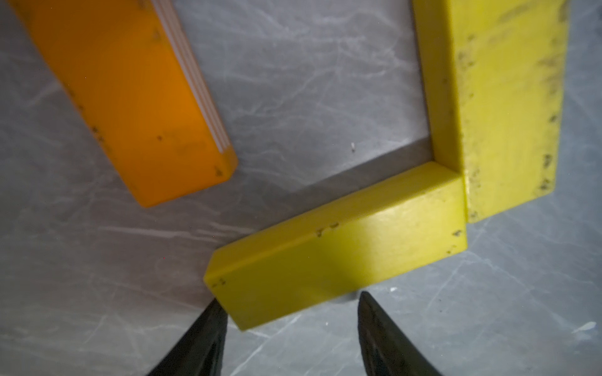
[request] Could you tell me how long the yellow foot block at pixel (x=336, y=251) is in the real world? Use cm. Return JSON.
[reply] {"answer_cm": 9.0}
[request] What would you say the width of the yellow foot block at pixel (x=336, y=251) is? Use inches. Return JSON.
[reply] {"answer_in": 1.3}
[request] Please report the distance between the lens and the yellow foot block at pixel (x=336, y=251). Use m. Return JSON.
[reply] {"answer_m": 0.072}
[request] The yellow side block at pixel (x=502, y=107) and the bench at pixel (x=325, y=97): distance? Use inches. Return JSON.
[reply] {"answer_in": 1.9}
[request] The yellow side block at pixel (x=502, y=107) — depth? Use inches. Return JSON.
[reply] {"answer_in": 2.3}
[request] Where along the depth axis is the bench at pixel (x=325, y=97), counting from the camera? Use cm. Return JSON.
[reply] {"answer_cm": 6.7}
